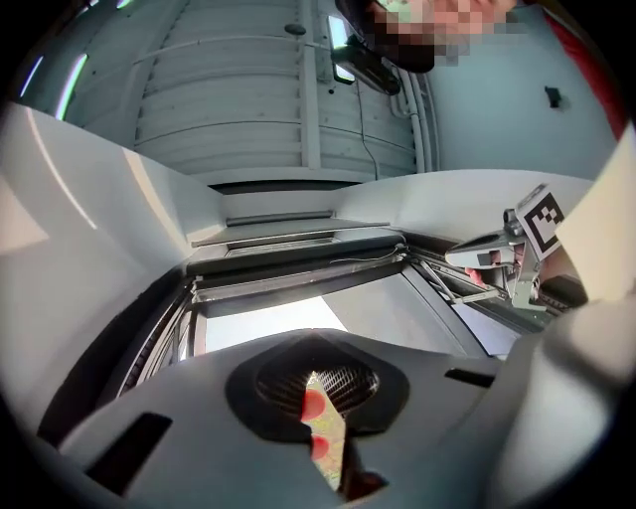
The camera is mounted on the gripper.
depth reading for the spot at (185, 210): 33.0 cm.
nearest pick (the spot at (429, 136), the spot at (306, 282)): The spot at (306, 282).
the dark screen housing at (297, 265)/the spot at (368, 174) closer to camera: The dark screen housing at (297, 265).
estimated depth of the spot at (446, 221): 38.7 cm.
